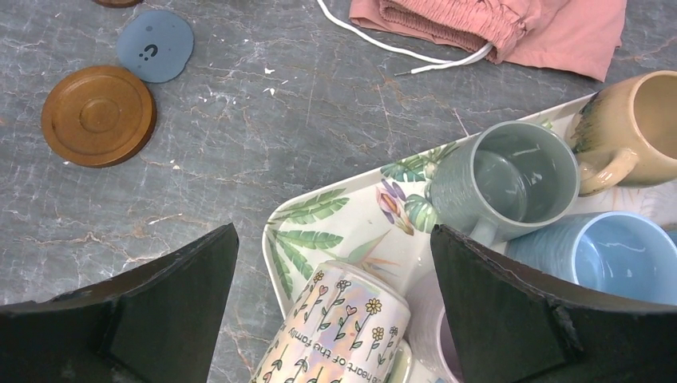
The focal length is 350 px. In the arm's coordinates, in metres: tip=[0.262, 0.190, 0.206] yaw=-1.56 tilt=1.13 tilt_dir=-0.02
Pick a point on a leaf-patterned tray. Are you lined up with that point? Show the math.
Leaf-patterned tray: at (299, 211)
Going straight down, the gripper lands at: (325, 256)
Error right in the image ≈ -0.026 m
Error up in the image ≈ 0.044 m
Image right, in the arm's axes = (cos(yaw), sin(yaw)) = (cos(-1.56), sin(-1.56)) = (0.011, -1.000)
Image up, in the arm's axes = (-sin(yaw), cos(yaw)) = (1.000, 0.011)
Move = error right * image right + error up * image up = -0.026 * (0.011, -1.000) + 0.044 * (1.000, 0.011) = (0.044, 0.026) m
Goal = tip + move = (0.262, 0.190) + (0.044, 0.026) = (0.306, 0.216) m
Length of the move = sqrt(0.044^2 + 0.026^2) = 0.051 m
Lined up (within 0.02 m)? 0.051 >= 0.02, so no
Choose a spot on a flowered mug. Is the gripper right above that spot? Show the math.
Flowered mug: at (340, 327)
Going straight down, the gripper lands at: (325, 256)
Error right in the image ≈ 0.009 m
Error up in the image ≈ -0.052 m
Image right, in the arm's axes = (cos(yaw), sin(yaw)) = (cos(-1.56), sin(-1.56)) = (0.011, -1.000)
Image up, in the arm's axes = (-sin(yaw), cos(yaw)) = (1.000, 0.011)
Move = error right * image right + error up * image up = 0.009 * (0.011, -1.000) + (-0.052) * (1.000, 0.011) = (-0.052, -0.010) m
Goal = tip + move = (0.262, 0.190) + (-0.052, -0.010) = (0.210, 0.180) m
Length of the move = sqrt((-0.052)^2 + (-0.010)^2) = 0.053 m
Lined up (within 0.02 m)? 0.053 >= 0.02, so no
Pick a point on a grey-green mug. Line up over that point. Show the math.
Grey-green mug: at (511, 179)
Going straight down, the gripper lands at: (325, 256)
Error right in the image ≈ 0.189 m
Error up in the image ≈ 0.077 m
Image right, in the arm's axes = (cos(yaw), sin(yaw)) = (cos(-1.56), sin(-1.56)) = (0.011, -1.000)
Image up, in the arm's axes = (-sin(yaw), cos(yaw)) = (1.000, 0.011)
Move = error right * image right + error up * image up = 0.189 * (0.011, -1.000) + 0.077 * (1.000, 0.011) = (0.079, -0.188) m
Goal = tip + move = (0.262, 0.190) + (0.079, -0.188) = (0.341, 0.002) m
Length of the move = sqrt(0.079^2 + (-0.188)^2) = 0.204 m
Lined up already (within 0.02 m)? 0.204 >= 0.02, so no
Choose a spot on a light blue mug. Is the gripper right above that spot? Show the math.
Light blue mug: at (599, 256)
Going straight down, the gripper lands at: (325, 256)
Error right in the image ≈ 0.269 m
Error up in the image ≈ -0.001 m
Image right, in the arm's axes = (cos(yaw), sin(yaw)) = (cos(-1.56), sin(-1.56)) = (0.011, -1.000)
Image up, in the arm's axes = (-sin(yaw), cos(yaw)) = (1.000, 0.011)
Move = error right * image right + error up * image up = 0.269 * (0.011, -1.000) + (-0.001) * (1.000, 0.011) = (0.002, -0.269) m
Goal = tip + move = (0.262, 0.190) + (0.002, -0.269) = (0.264, -0.079) m
Length of the move = sqrt(0.002^2 + (-0.269)^2) = 0.269 m
Lined up (within 0.02 m)? 0.269 >= 0.02, so no
